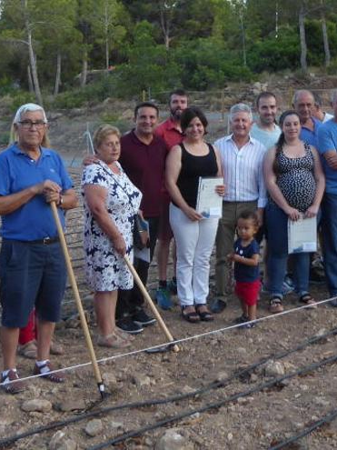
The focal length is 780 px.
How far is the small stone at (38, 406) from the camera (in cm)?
438.7
